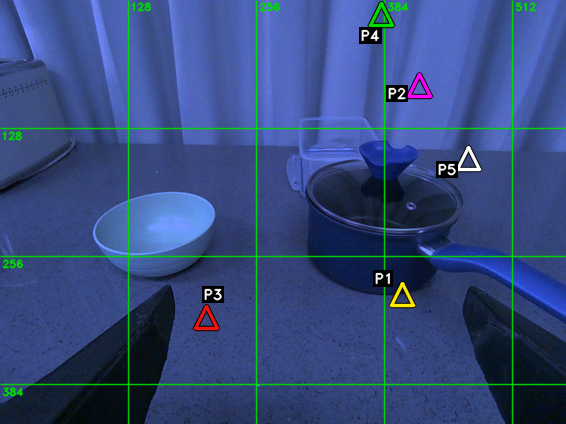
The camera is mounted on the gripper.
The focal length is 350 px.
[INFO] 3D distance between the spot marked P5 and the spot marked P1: 18.3 inches
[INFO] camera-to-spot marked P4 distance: 25.3 inches
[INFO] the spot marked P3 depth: 13.6 inches
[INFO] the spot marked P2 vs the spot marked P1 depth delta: 12.5 inches
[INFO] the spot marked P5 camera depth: 28.0 inches
